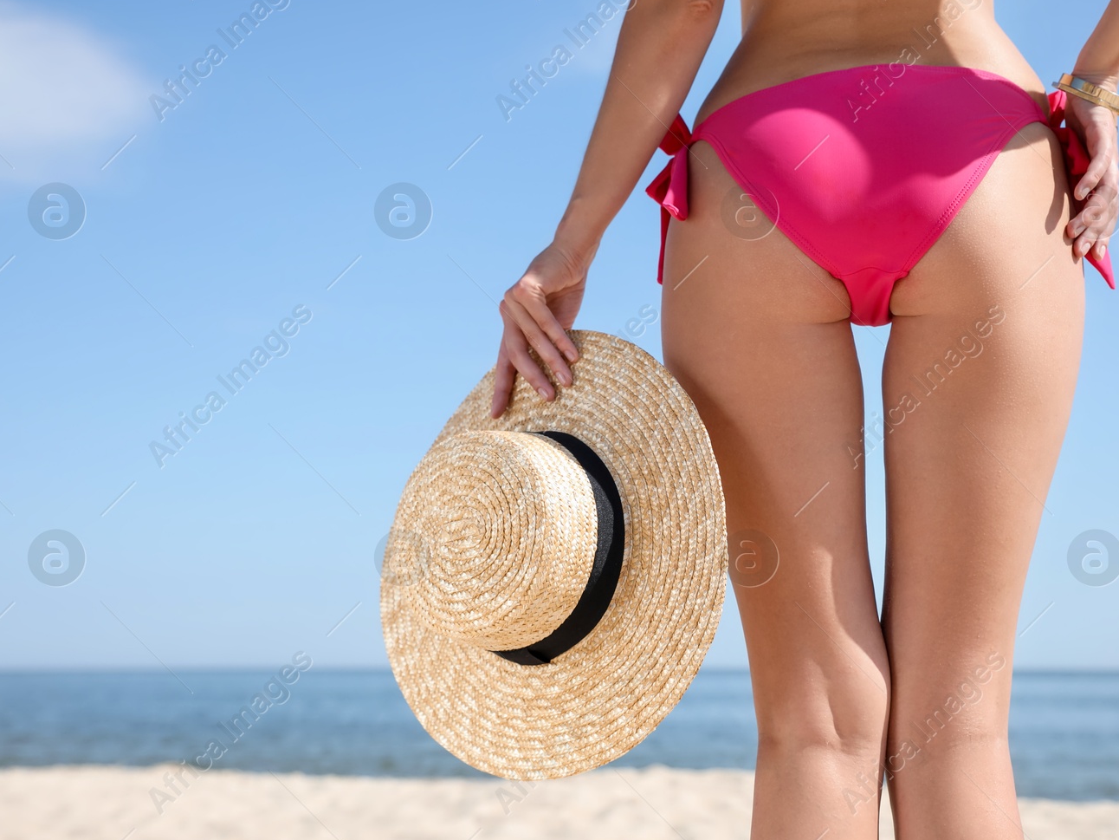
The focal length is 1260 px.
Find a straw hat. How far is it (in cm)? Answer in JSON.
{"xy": [559, 568], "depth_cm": 100.8}
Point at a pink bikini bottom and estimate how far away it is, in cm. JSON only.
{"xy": [867, 163], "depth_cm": 90.1}
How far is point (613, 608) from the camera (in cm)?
105.1
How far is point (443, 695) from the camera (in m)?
1.150
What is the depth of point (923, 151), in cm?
88.8
